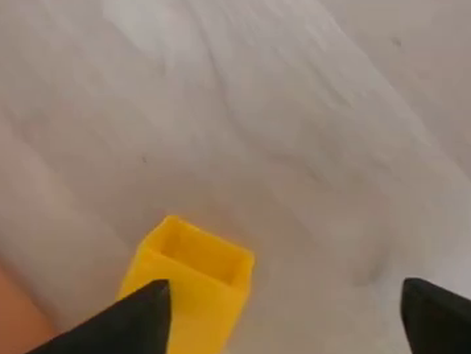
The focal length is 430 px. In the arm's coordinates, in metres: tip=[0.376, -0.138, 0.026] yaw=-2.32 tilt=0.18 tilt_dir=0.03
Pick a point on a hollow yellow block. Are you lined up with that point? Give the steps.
Hollow yellow block: at (190, 307)
Where the gripper would land: (287, 261)
Offset right in the picture ≈ -0.023 m
Offset up in the picture ≈ -0.003 m
Picture right, in the arm's axes = (cos(yaw), sin(yaw)) = (cos(-2.32), sin(-2.32)) = (-0.681, -0.732)
Picture up, in the arm's axes = (-sin(yaw), cos(yaw)) = (0.732, -0.681)
Move = offset right · picture right + offset up · picture up = -0.023 · (-0.681, -0.732) + (-0.003) · (0.732, -0.681) = (0.013, 0.019) m
Goal = tip + move = (0.376, -0.138) + (0.013, 0.019) = (0.389, -0.119) m
Distance to move = √(0.013² + 0.019²) = 0.023 m
Lined up (within 0.02 m)? 0.023 ≥ 0.02, so no
